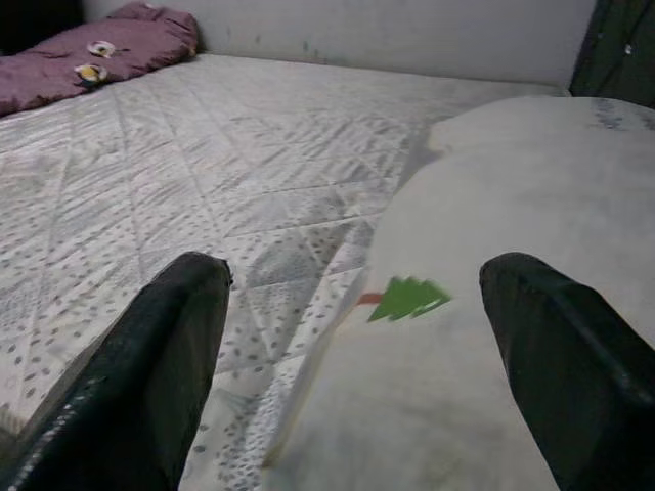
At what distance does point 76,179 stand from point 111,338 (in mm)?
698

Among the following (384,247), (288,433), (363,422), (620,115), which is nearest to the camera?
(363,422)

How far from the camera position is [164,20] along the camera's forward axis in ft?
4.850

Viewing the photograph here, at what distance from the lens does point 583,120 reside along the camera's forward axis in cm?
38.0

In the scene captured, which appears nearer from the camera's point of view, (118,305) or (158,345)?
(158,345)

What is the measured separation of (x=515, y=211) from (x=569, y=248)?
0.171ft

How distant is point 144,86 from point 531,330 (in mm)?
1268

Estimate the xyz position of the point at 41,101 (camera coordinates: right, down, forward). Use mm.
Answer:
(-684, -334, 997)

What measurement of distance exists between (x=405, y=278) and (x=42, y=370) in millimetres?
308

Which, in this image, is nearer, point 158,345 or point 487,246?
point 158,345

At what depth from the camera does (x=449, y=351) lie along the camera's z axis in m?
0.204

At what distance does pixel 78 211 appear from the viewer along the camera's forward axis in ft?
1.865

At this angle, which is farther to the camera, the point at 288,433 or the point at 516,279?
the point at 288,433

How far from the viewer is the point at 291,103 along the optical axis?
1017mm

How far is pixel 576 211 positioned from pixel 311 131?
0.667m

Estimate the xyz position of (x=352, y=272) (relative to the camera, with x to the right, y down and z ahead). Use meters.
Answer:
(0.028, 0.035, 0.481)

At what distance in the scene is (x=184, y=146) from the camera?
77.2cm

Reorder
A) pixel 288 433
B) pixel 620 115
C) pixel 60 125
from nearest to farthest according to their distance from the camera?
pixel 288 433 < pixel 620 115 < pixel 60 125

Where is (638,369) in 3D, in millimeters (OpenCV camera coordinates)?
(44, 18, 60)

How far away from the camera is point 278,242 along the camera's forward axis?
1.690 ft

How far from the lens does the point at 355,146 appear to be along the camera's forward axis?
0.790m

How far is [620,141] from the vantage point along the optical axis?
319 mm

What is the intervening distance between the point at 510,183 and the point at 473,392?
165mm
